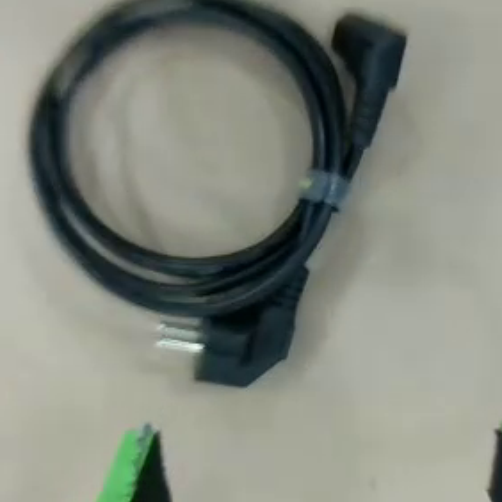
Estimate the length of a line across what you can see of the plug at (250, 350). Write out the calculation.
Actual size ≈ 3.1 cm
Edges: (234, 312), (261, 376)
Apparent size = √((261 − 234)² + (376 − 312)²) = 69 px
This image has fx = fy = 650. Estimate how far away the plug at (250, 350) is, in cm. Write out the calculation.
Depth = focal length × actual size ÷ apparent size = 650 × 3.1 ÷ 69 = 29.2 cm
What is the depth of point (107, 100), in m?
0.288
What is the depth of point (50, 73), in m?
0.286
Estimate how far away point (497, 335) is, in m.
0.284
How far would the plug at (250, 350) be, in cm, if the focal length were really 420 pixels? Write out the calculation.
Depth = focal length × actual size ÷ apparent size = 420 × 3.1 ÷ 69 = 18.9 cm
